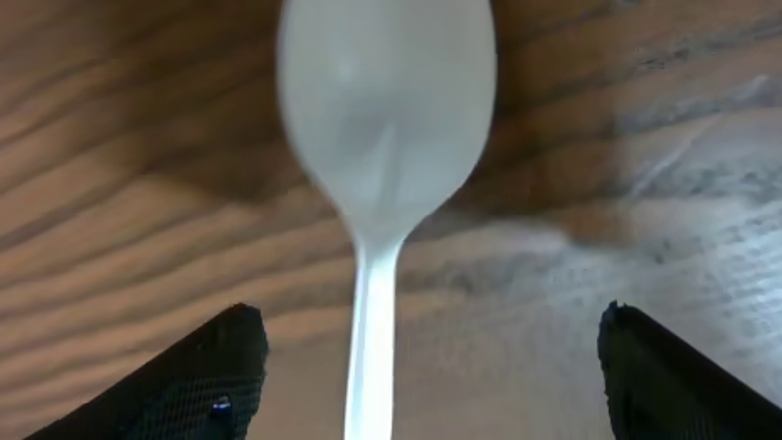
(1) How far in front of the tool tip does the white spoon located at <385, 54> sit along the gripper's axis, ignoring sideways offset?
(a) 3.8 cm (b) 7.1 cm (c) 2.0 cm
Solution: (c) 2.0 cm
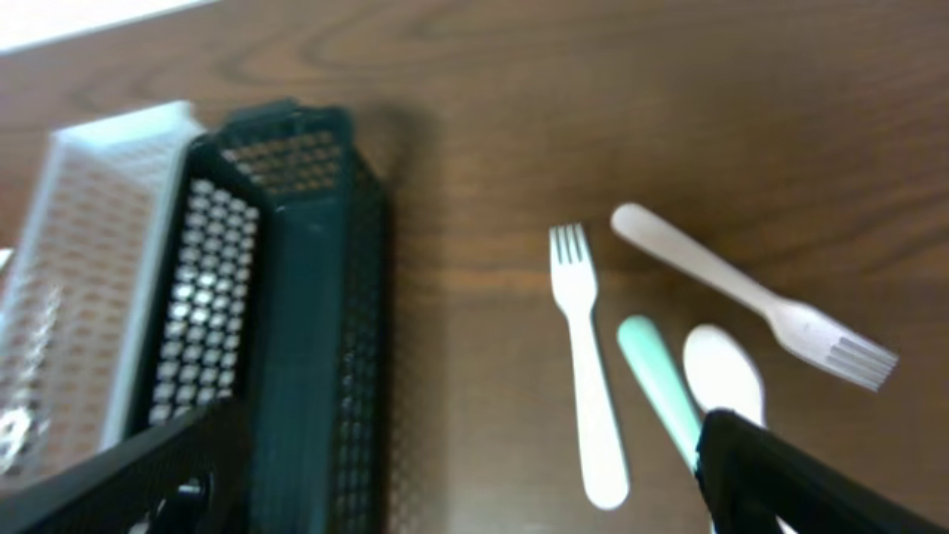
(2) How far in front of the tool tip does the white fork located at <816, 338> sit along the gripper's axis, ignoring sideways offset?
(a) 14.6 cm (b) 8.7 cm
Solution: (a) 14.6 cm
